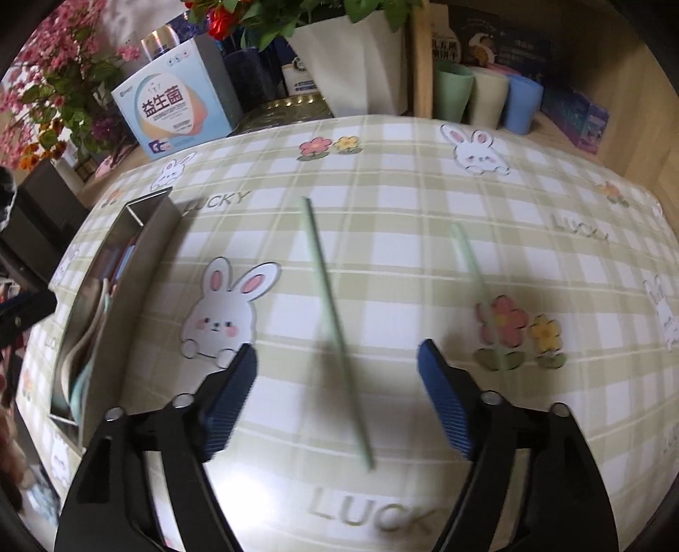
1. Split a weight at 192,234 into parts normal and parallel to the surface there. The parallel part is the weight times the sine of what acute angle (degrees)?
0 deg
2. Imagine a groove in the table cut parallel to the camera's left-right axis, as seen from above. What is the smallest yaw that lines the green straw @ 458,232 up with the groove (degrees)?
86 deg
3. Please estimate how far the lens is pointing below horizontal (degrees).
56 deg
